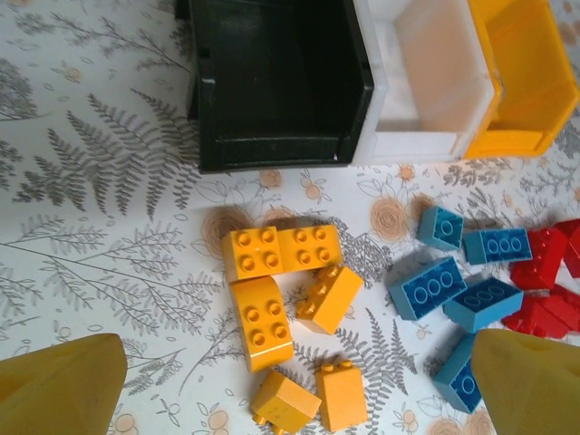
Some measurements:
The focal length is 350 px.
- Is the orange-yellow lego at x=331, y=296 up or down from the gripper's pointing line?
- Move the gripper down.
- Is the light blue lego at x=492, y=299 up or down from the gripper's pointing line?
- The gripper should go down.
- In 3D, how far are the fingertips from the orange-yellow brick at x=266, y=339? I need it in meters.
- About 0.156m.
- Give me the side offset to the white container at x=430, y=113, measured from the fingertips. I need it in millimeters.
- It's 132mm right.
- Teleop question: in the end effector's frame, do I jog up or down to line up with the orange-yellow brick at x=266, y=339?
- Go down.
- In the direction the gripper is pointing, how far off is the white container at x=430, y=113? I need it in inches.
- The white container at x=430, y=113 is 11.3in ahead.
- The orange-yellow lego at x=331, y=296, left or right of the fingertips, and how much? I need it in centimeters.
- 2.5cm right, approximately.
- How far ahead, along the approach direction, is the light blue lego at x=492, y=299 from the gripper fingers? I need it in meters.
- About 0.177m, forward only.
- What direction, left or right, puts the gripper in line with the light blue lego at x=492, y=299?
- right
